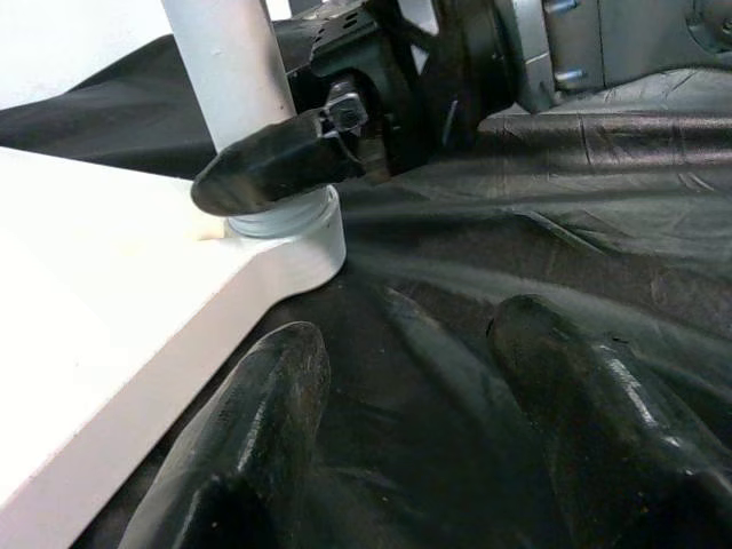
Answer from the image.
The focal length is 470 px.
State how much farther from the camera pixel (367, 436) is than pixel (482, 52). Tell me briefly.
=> Just about 2.2 cm.
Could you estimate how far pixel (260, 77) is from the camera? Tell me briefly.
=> I'd say 14.6 cm.
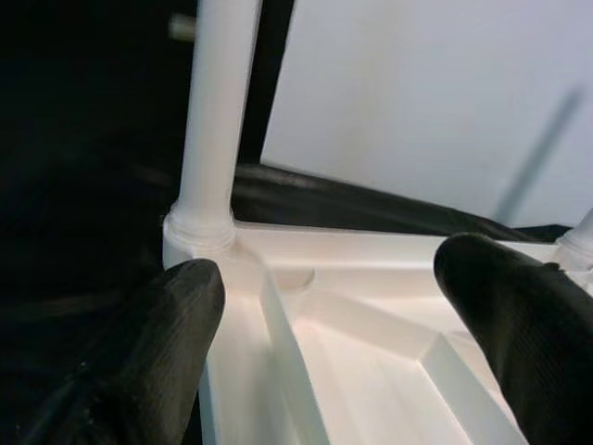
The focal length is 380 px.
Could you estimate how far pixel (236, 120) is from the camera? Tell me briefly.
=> I'd say 23.4 cm.
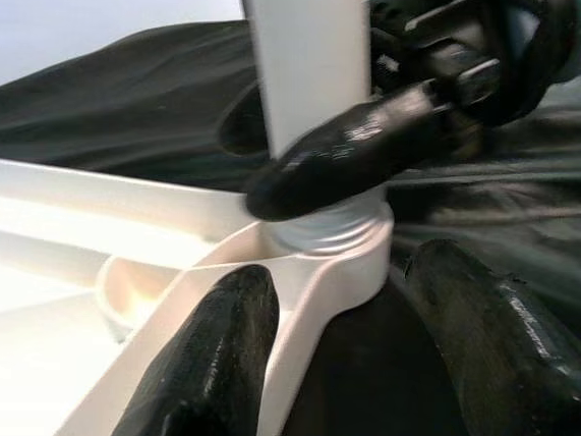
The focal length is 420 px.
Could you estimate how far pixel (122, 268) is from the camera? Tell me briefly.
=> I'd say 16.3 cm.
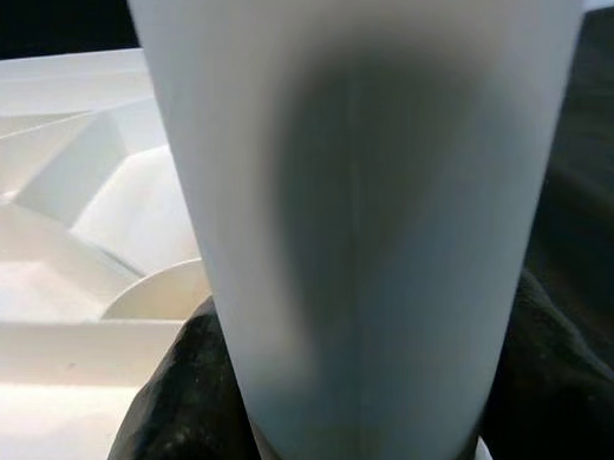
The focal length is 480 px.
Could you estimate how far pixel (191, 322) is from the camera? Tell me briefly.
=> I'd say 7.1 cm.
